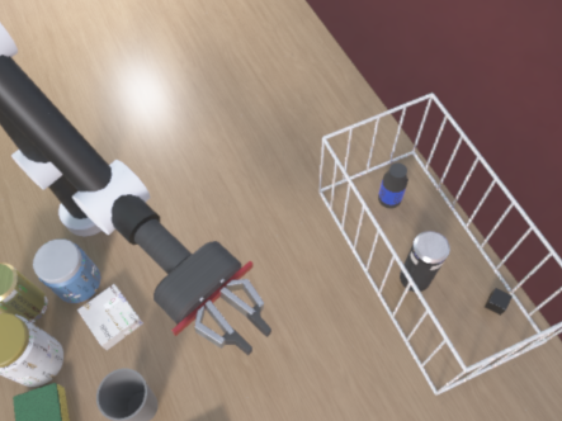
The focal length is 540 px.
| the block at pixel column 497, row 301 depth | 878 millimetres |
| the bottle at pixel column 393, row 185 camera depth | 936 millimetres |
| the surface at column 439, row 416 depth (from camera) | 821 millimetres |
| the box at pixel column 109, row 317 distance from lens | 878 millimetres |
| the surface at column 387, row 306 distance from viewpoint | 902 millimetres |
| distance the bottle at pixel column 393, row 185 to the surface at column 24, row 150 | 589 millimetres |
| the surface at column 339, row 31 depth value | 2056 millimetres |
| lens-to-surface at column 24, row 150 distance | 771 millimetres |
